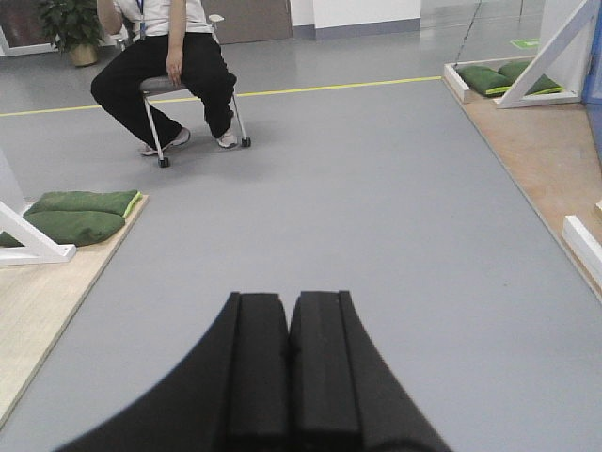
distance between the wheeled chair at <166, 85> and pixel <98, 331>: 1.22 meters
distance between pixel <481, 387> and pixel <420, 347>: 0.16 meters
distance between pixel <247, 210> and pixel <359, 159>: 0.61 meters
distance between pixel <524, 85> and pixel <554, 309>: 1.50 meters
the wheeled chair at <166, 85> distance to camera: 2.18 meters
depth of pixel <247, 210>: 1.88 meters
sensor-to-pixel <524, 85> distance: 2.37 meters
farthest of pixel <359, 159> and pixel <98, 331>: pixel <359, 159>
